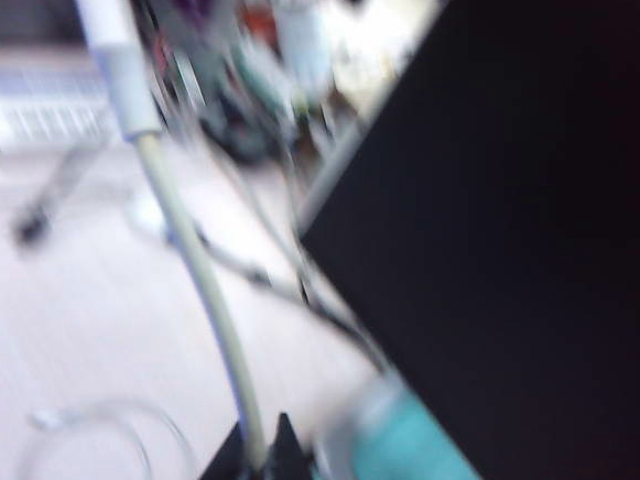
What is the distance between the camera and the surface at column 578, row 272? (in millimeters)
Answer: I'd say 233 mm.
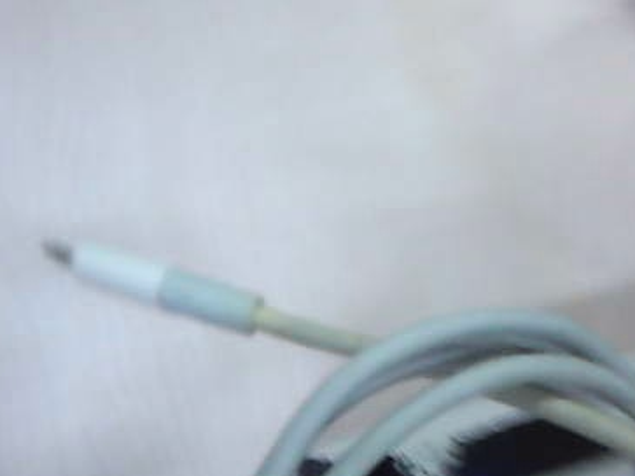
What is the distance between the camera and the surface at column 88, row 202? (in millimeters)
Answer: I'd say 242 mm.
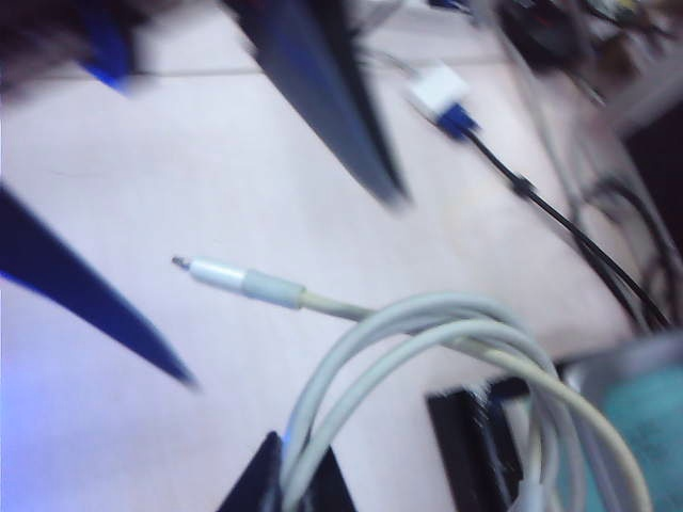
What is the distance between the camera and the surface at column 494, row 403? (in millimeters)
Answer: I'd say 358 mm.
